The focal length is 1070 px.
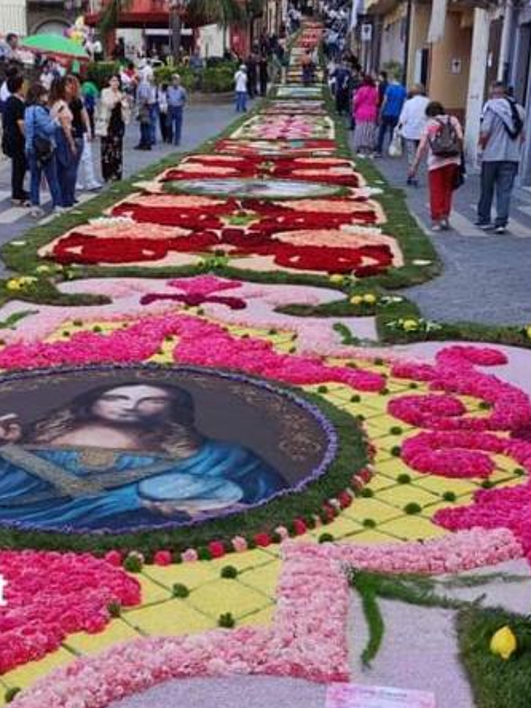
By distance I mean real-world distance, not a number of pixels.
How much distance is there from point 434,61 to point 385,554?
2981 cm

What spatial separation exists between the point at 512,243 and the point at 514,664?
10.9 m

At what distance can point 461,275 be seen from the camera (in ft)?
38.6

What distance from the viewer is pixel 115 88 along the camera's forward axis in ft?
61.4

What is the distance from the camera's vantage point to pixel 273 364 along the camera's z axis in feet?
24.7

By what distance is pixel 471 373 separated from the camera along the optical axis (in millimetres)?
7590

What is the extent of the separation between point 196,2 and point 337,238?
104 ft

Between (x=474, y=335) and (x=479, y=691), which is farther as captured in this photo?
(x=474, y=335)

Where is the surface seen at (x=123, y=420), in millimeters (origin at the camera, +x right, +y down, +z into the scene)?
(-814, 380, 6092)

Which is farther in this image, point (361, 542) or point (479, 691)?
point (361, 542)

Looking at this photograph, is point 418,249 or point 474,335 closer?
point 474,335

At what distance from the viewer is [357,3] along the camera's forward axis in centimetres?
6284

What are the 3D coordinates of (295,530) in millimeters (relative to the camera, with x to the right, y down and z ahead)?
(141, 820, 4944)

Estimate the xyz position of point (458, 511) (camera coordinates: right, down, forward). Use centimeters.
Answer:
(94, 77, 526)

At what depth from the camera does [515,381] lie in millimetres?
7654

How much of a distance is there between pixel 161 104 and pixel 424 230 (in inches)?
540

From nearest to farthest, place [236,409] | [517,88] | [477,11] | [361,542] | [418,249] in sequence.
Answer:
[361,542]
[236,409]
[418,249]
[517,88]
[477,11]

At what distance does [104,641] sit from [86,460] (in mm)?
1657

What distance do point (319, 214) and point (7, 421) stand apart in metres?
10.1

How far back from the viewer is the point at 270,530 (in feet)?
16.0

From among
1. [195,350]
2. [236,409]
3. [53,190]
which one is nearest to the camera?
[236,409]

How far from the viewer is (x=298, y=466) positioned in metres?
5.62

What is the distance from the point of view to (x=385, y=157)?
26411mm
